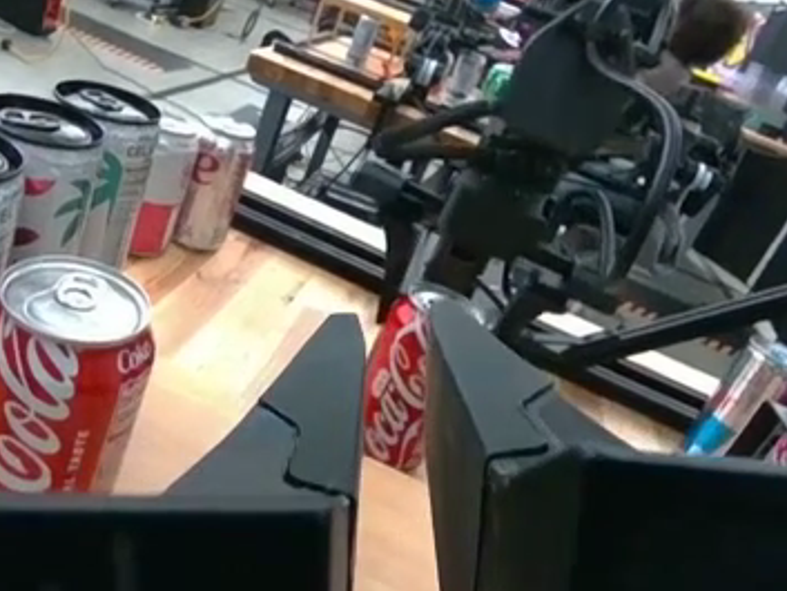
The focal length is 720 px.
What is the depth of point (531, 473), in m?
0.065
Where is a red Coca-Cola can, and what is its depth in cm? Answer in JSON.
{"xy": [393, 449], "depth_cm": 43.7}
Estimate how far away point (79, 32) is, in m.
4.836
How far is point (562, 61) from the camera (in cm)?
37.6
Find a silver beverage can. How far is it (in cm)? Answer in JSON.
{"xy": [125, 114], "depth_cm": 36.4}
